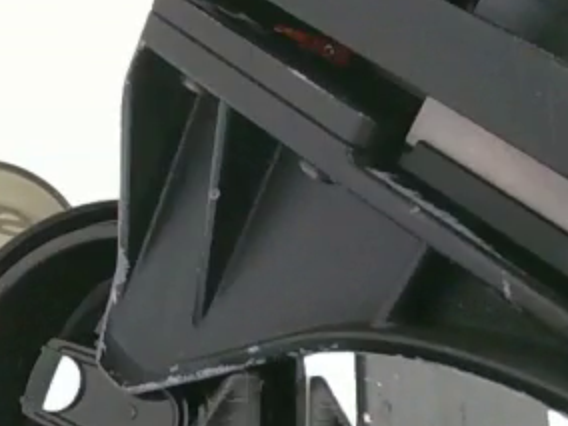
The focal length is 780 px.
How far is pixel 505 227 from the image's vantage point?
0.10m

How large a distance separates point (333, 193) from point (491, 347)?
0.116 feet

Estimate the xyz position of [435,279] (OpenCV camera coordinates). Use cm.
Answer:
(2.1, 0.9, 10.7)

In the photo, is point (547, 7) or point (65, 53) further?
point (65, 53)

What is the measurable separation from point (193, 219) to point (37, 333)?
6.5 cm

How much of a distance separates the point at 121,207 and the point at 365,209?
0.193 ft

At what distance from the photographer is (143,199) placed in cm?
15.3

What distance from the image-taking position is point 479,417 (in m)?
0.44

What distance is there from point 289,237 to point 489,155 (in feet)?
0.14

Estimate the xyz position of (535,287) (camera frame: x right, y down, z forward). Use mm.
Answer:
(29, 9, 91)

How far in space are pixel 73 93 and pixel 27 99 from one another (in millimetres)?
25

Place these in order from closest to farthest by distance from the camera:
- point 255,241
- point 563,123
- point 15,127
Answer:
point 563,123, point 255,241, point 15,127

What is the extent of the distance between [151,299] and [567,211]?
91 millimetres

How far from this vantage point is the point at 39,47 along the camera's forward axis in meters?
0.46

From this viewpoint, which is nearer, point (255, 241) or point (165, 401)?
point (255, 241)

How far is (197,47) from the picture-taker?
123mm

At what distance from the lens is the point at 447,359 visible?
0.10 m

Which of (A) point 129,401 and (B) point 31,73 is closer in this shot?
(A) point 129,401

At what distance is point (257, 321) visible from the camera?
0.13m

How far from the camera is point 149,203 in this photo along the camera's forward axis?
0.502 feet

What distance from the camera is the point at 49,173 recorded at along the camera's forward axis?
0.43 meters

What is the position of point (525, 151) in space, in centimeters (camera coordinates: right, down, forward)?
(2.7, -0.7, 8.8)

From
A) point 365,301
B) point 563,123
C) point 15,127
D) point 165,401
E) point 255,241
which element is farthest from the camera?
point 15,127
